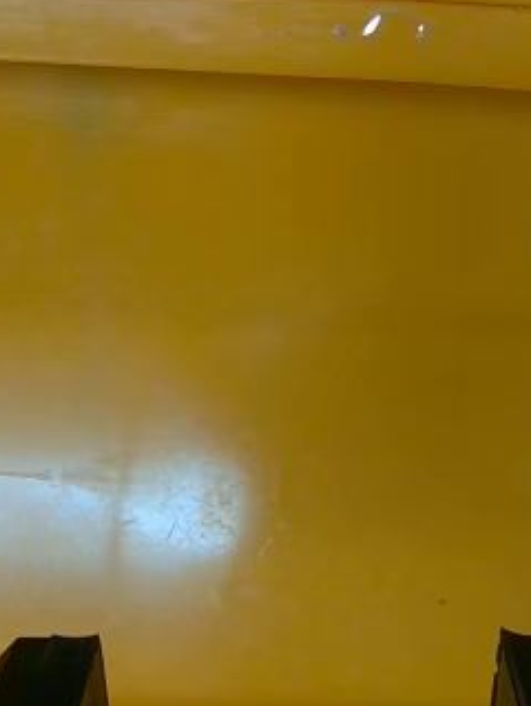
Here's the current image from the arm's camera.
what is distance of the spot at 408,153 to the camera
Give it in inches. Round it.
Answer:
9 inches
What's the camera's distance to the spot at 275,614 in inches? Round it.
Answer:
12 inches
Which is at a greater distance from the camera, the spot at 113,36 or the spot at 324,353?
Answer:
the spot at 324,353
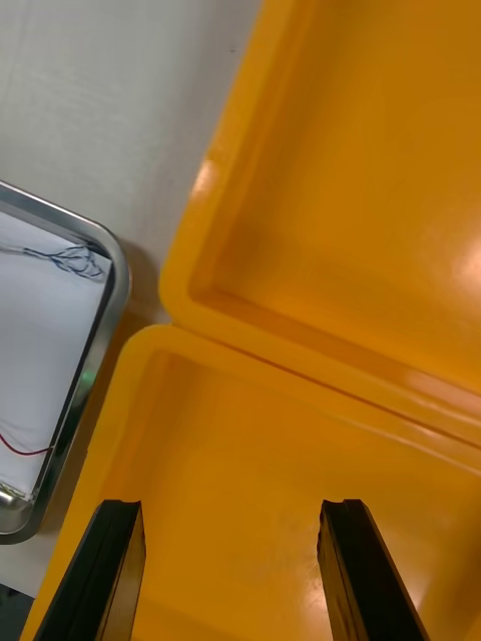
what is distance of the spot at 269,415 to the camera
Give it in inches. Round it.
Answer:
12 inches
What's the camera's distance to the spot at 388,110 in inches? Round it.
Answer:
10 inches
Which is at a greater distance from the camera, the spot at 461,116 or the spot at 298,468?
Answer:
the spot at 298,468
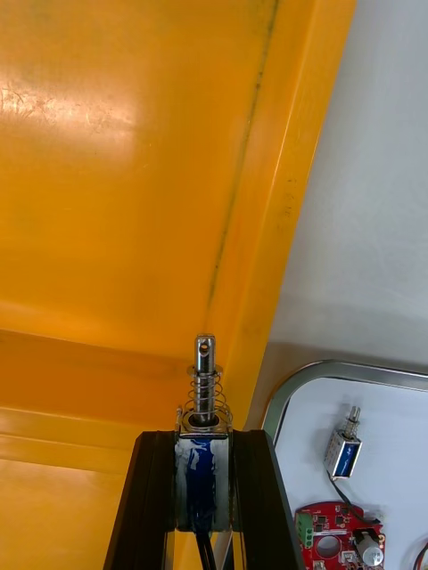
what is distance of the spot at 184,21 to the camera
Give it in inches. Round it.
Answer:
7 inches
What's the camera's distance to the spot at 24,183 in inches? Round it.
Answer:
8 inches
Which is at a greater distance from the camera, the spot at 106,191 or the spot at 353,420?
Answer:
the spot at 353,420
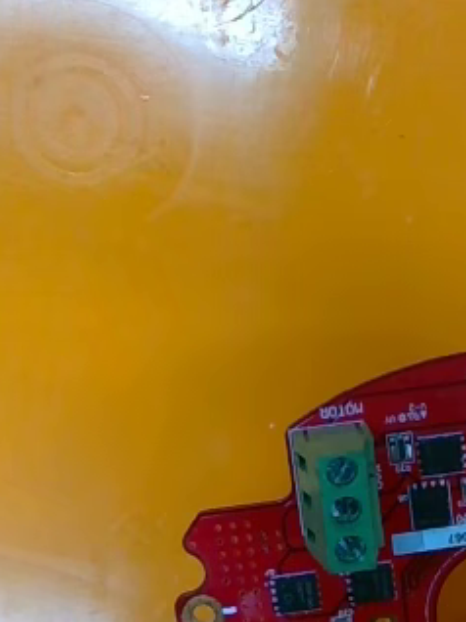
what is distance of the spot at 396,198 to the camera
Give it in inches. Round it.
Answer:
5 inches
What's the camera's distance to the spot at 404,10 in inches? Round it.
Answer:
5 inches
